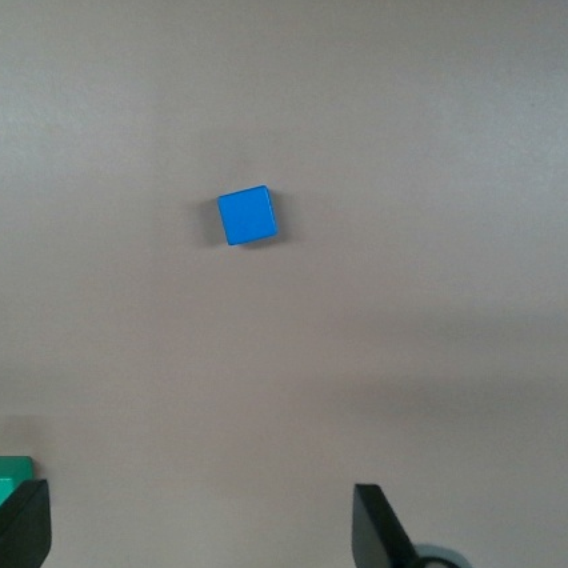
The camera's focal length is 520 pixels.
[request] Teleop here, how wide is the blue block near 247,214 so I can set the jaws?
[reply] Approximately 4.9 centimetres.
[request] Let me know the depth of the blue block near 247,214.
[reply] It's roughly 50.5 centimetres from the lens.
